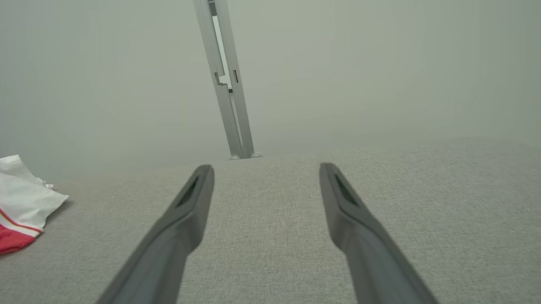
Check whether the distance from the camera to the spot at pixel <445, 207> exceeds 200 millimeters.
yes
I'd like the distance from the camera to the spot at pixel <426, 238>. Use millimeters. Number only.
274
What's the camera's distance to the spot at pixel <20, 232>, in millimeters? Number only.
350
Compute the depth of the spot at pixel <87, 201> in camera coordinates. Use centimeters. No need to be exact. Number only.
44
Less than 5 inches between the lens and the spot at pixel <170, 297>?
yes
